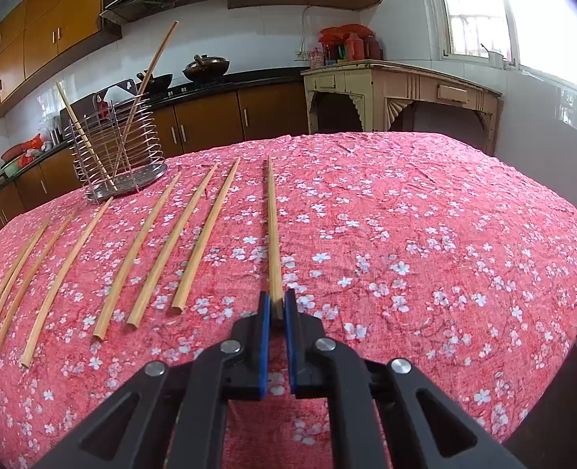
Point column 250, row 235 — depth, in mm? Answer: Around 182 millimetres
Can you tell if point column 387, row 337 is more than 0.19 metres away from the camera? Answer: No
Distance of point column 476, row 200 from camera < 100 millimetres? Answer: No
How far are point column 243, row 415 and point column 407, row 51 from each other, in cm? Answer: Around 192.4 centimetres
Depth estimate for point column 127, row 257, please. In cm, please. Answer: Around 16.4 centimetres
